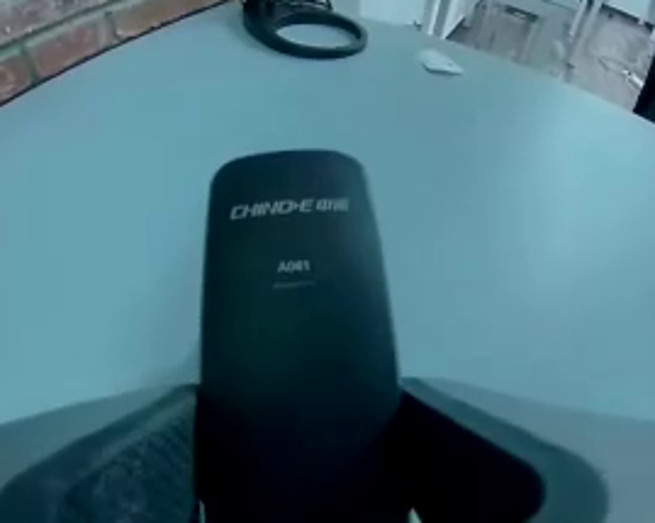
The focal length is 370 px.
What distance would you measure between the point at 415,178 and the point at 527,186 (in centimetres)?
10.4

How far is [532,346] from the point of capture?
0.213 m

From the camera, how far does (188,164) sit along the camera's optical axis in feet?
0.896

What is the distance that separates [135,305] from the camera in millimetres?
203

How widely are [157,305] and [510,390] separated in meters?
0.206

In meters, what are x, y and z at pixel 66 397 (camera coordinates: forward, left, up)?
(0.167, 0.135, -0.077)

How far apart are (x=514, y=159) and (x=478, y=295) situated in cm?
16.5

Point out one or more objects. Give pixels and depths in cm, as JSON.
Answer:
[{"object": "black telephone handset", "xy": [300, 380], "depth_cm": 9.4}]

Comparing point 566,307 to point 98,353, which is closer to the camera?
point 98,353

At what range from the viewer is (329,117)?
327mm

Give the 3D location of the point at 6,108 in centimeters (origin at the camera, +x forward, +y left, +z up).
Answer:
(29.6, 35.3, 15.7)

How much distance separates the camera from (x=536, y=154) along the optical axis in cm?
32.8

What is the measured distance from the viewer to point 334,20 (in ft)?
1.509

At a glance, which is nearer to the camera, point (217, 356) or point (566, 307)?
point (217, 356)

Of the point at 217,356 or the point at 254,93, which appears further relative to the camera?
the point at 254,93

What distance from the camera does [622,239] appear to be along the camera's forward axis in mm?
272

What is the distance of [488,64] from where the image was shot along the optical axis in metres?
0.442

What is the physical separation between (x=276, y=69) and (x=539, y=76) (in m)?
0.368
